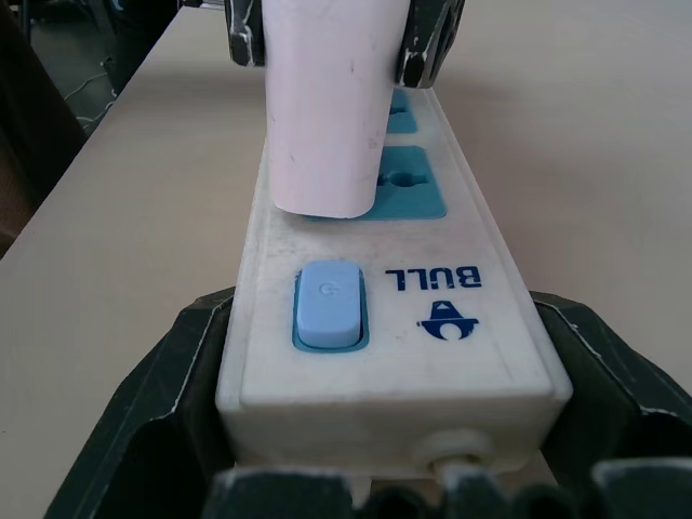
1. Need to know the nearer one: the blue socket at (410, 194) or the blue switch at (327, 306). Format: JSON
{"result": "blue switch"}
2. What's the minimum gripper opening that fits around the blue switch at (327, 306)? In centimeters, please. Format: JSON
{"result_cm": 1.2}
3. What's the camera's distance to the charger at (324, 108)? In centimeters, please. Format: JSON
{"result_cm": 8.1}
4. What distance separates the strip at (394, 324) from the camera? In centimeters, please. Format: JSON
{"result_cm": 7.4}
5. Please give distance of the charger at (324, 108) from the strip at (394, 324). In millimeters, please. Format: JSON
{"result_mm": 42}
